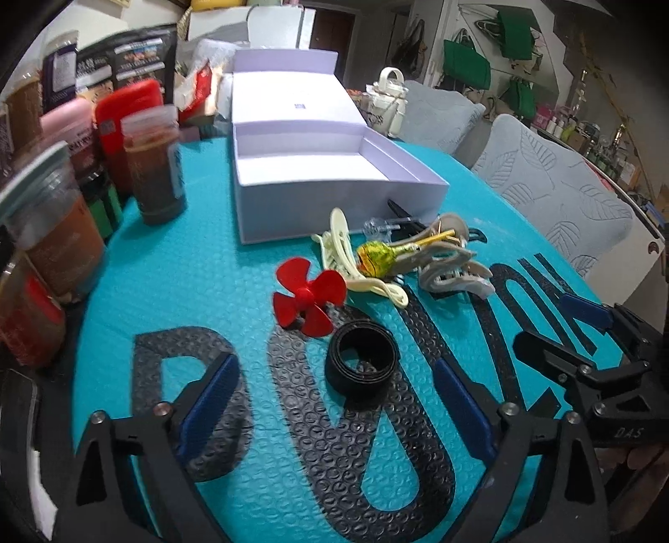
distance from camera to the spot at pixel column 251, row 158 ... 343 mm
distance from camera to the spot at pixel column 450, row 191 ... 380 mm
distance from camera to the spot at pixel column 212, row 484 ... 91 mm
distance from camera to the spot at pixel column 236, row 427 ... 118 mm
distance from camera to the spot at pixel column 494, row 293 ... 226 mm
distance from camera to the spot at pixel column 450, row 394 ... 89 mm
